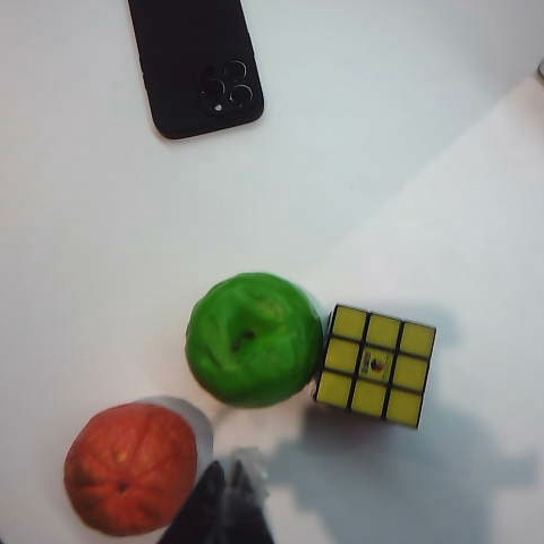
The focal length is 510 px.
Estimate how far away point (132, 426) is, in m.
0.274
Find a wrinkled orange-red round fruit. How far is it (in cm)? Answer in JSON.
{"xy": [130, 464], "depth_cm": 26.4}
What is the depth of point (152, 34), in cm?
37.6
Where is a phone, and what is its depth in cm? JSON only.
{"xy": [194, 42], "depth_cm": 37.3}
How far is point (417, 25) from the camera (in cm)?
37.8
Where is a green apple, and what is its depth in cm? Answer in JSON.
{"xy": [254, 329], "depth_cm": 27.8}
